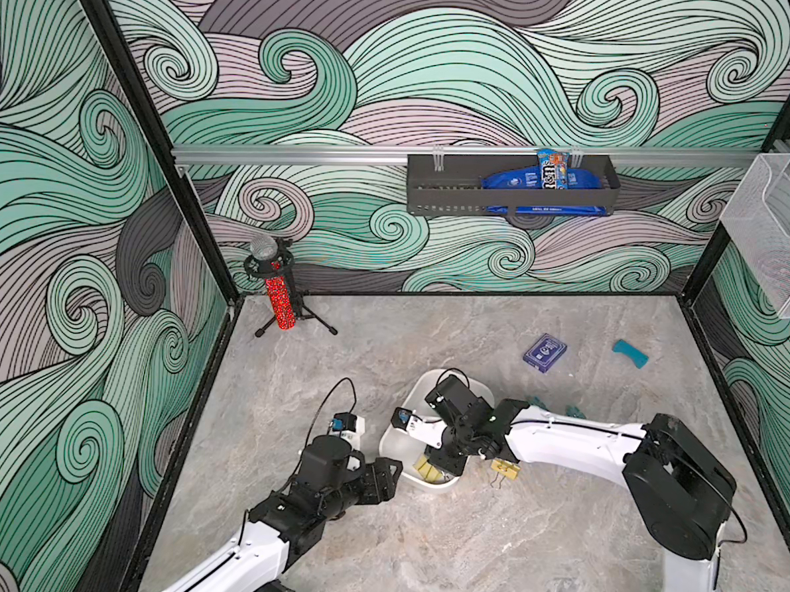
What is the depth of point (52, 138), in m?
0.70
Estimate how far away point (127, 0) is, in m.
0.78
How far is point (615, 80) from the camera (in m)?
0.88
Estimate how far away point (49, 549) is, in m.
0.69
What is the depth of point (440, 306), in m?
1.22
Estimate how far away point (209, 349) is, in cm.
118.4
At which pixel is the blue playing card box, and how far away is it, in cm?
(542, 354), 109.0 cm
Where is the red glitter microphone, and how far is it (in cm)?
(282, 309), 104.2 cm
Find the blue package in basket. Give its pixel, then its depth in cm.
(554, 172), 91.8 cm
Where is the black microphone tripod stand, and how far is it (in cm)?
(280, 266), 95.5 cm
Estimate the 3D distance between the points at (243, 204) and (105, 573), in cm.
75.6
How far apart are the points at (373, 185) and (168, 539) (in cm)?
78.6
